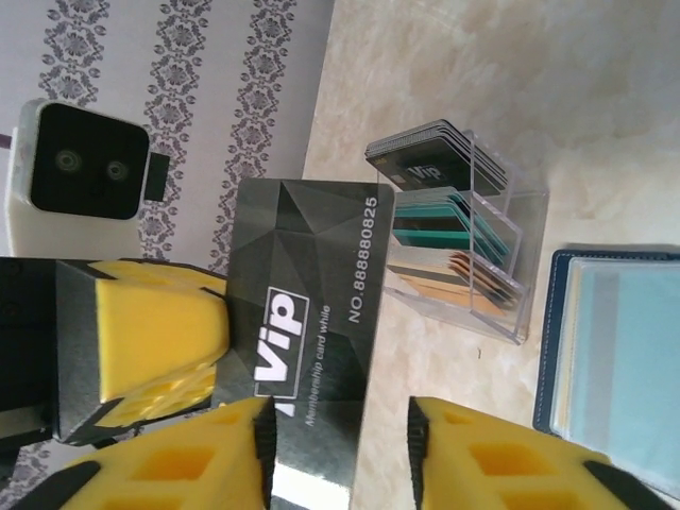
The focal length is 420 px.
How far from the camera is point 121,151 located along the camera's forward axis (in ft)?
0.567

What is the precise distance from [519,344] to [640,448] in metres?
0.082

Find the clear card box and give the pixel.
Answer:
(526, 266)

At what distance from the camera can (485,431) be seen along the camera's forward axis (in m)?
0.073

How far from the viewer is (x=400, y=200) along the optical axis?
279mm

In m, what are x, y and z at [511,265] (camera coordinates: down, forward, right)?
(0.003, 0.246, 0.101)

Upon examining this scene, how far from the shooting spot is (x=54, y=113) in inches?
6.08

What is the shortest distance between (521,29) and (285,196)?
27.0cm

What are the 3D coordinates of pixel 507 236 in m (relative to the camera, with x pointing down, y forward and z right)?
(-0.014, 0.247, 0.099)

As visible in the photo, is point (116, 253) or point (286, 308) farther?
point (116, 253)

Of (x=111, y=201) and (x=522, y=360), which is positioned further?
(x=522, y=360)

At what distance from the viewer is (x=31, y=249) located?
157 mm

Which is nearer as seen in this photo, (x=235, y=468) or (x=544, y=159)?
(x=235, y=468)

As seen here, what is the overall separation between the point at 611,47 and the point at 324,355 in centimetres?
24.4

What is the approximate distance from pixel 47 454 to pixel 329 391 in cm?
66.7

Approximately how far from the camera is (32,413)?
0.477ft

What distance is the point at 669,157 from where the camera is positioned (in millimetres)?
195

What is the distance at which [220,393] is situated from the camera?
0.395ft
